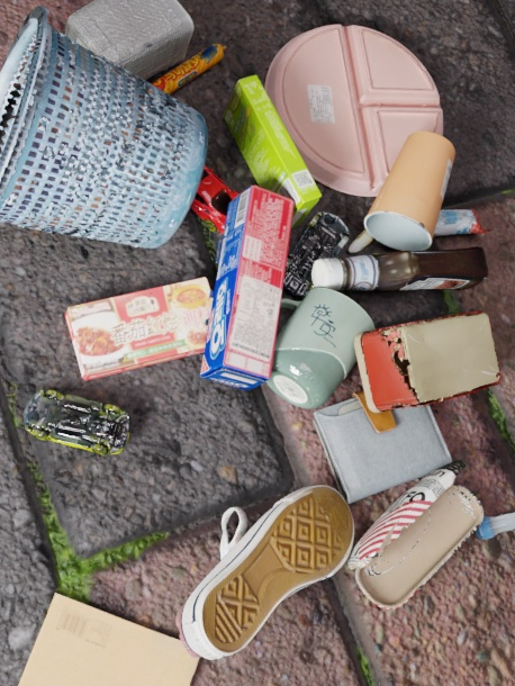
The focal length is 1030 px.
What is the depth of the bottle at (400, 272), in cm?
112.9
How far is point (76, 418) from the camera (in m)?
0.991
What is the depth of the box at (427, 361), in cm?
107.1
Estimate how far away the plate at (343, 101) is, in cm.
122.9
